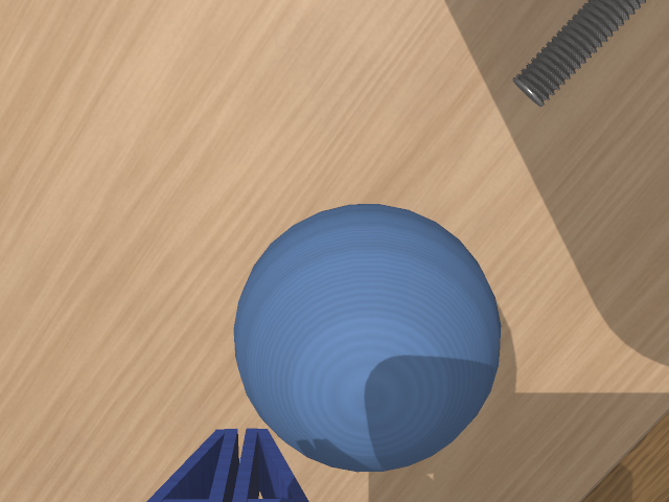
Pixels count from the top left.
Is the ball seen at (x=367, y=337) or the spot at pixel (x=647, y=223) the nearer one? ball seen at (x=367, y=337)
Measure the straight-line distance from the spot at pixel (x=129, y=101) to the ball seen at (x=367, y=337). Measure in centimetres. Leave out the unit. 7.2
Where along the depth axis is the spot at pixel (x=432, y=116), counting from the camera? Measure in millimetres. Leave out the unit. 149
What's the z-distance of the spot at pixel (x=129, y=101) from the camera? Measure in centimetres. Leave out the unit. 14.9
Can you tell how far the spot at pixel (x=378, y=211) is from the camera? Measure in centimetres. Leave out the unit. 12.7
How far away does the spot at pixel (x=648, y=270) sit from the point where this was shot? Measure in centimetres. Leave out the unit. 15.8
